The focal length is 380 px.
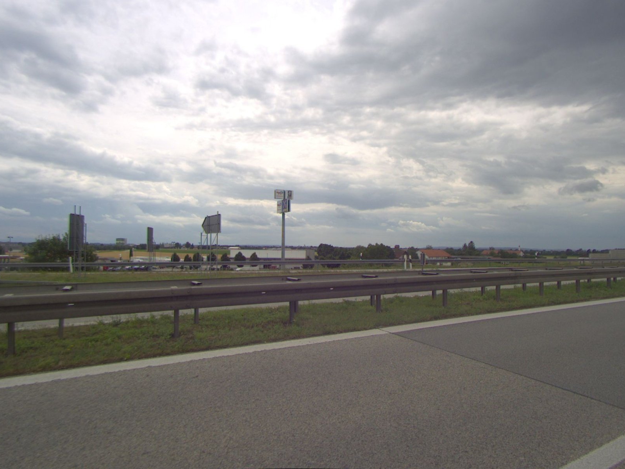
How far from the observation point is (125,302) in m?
5.03

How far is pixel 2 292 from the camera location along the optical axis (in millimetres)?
5194

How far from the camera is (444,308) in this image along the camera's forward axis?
7.95m

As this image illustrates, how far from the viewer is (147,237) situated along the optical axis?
31904mm

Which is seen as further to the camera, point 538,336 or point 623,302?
point 623,302

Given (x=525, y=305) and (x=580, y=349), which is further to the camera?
(x=525, y=305)

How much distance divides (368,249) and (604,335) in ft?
144

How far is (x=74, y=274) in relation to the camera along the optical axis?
6903 mm

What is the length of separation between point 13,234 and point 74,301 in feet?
24.2

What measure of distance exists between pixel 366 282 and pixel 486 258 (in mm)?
35274

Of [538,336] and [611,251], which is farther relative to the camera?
[611,251]

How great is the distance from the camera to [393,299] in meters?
9.08

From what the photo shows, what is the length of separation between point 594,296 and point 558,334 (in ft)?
18.5

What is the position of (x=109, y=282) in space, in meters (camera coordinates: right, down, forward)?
(-3.37, 0.76, 6.28)

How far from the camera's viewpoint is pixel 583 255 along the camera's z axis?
44.5 m

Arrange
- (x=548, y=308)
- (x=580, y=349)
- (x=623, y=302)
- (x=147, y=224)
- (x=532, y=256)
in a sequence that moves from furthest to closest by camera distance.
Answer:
(x=532, y=256) → (x=147, y=224) → (x=623, y=302) → (x=548, y=308) → (x=580, y=349)

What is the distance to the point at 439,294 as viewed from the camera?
9706mm

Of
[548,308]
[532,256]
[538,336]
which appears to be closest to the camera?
[538,336]

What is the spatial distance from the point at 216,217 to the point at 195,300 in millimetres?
15320

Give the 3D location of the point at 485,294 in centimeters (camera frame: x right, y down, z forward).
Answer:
(455, 151, 1024)

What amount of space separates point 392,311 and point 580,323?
339cm

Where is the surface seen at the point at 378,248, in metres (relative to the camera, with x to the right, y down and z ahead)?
(8.27, 1.72, 48.64)

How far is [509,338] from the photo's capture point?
19.5 feet
